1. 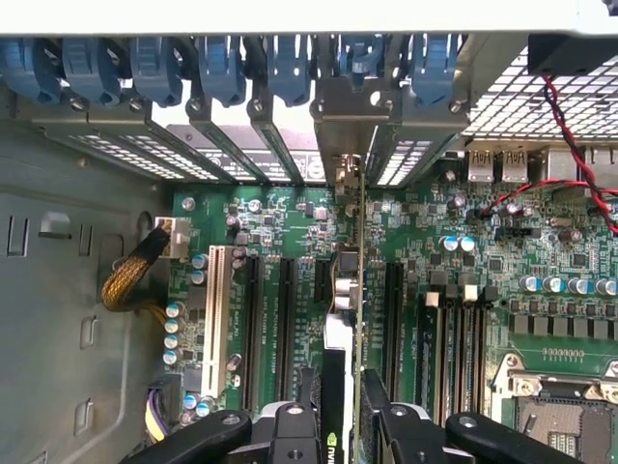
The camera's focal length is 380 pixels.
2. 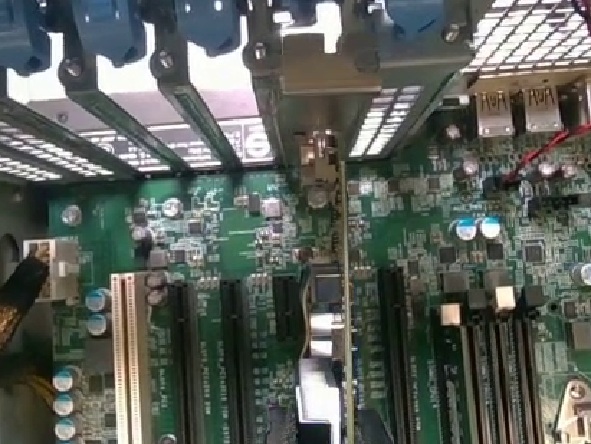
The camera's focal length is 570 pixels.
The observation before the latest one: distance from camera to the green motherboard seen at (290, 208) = 22.8 centimeters
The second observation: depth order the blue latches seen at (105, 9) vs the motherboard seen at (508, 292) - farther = The motherboard
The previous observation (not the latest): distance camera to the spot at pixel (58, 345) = 15.6 centimeters
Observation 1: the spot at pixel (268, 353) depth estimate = 22.4 centimeters
